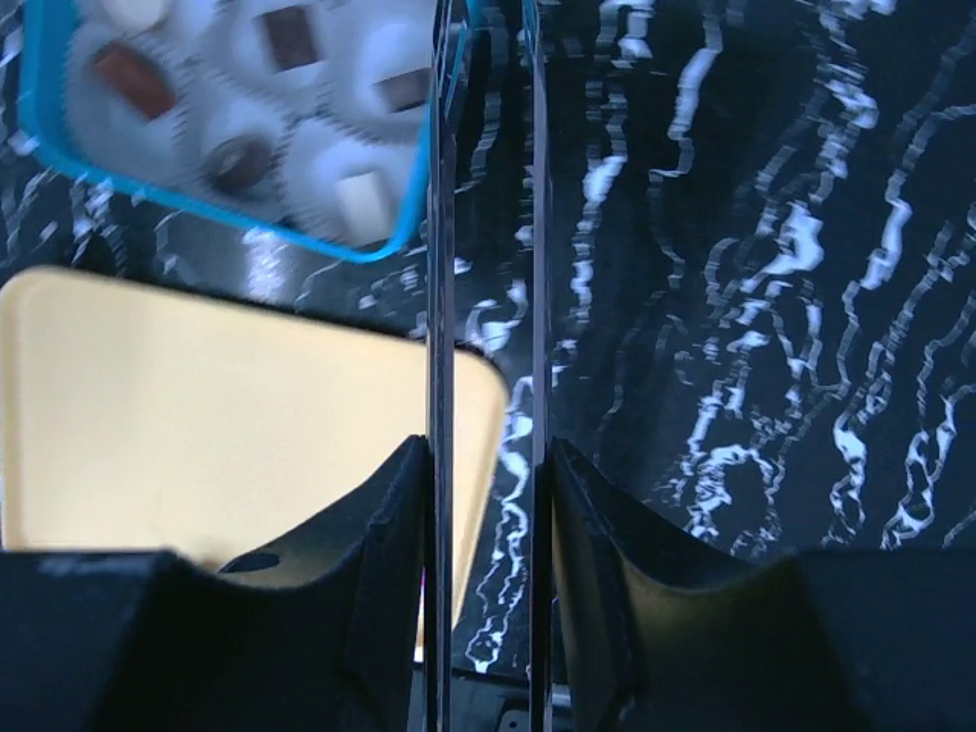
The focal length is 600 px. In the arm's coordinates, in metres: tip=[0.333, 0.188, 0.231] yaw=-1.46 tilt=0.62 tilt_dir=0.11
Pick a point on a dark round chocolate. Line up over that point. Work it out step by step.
Dark round chocolate: pixel (238, 163)
Spot straight below the gripper: (492, 313)
Offset right in the image: about -0.136 m
Offset up in the image: about 0.087 m
Image right, in the arm's axes = (cos(yaw), sin(yaw)) = (cos(-1.46), sin(-1.46)) = (0.111, -0.994)
Image up, in the arm's axes = (-sin(yaw), cos(yaw)) = (0.994, 0.111)
Move = offset right * image right + offset up * image up = -0.136 * (0.111, -0.994) + 0.087 * (0.994, 0.111) = (0.071, 0.145) m
Goal = tip + move = (0.333, 0.188) + (0.071, 0.145) = (0.404, 0.333) m
Distance to move = sqrt(0.071^2 + 0.145^2) = 0.161 m
Lined up already (within 0.02 m)? 0.161 >= 0.02, so no
